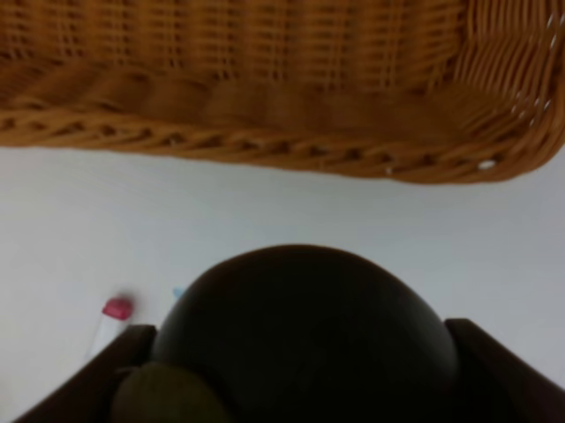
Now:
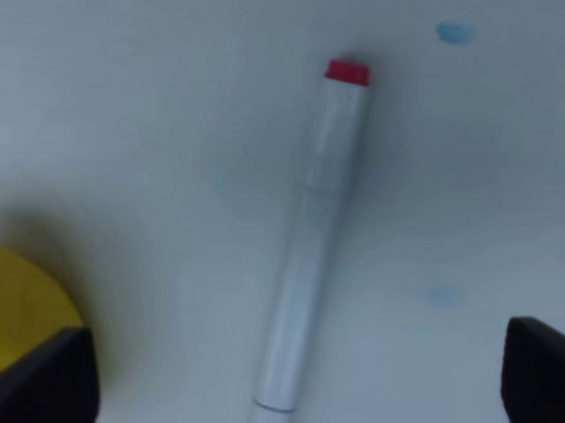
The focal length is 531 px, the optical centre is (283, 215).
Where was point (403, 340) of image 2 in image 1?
out of view
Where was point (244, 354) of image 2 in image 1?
out of view
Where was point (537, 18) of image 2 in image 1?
[225, 255]
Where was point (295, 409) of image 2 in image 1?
out of view
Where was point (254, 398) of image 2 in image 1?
out of view
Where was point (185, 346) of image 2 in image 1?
out of view
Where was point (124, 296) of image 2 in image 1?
out of view
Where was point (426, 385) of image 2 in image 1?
out of view
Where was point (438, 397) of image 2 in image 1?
out of view
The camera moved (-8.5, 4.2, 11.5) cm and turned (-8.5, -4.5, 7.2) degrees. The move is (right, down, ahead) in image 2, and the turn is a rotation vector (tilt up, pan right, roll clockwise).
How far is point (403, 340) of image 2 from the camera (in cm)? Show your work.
In image 1: out of view, so can't triangulate
Depth by eye ≈ 19.9 cm
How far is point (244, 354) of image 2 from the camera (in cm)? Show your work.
In image 1: out of view, so can't triangulate
Depth by eye ≈ 20.3 cm
